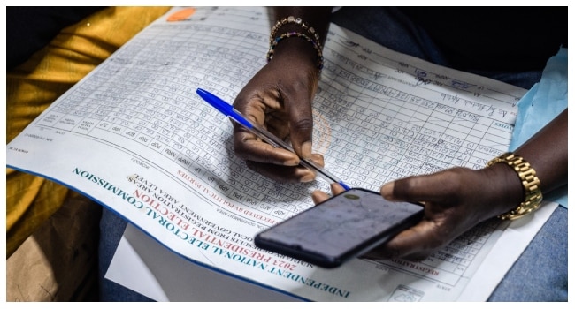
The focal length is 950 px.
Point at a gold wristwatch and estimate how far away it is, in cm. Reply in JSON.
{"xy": [526, 183], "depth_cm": 78.1}
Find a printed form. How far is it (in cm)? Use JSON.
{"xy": [228, 201], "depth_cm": 86.4}
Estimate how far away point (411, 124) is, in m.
0.908
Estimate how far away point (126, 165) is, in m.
0.883
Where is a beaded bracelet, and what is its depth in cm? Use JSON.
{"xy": [298, 35], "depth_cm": 94.3}
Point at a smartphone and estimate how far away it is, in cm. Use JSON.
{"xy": [341, 227], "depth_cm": 73.9}
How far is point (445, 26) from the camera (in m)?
0.955
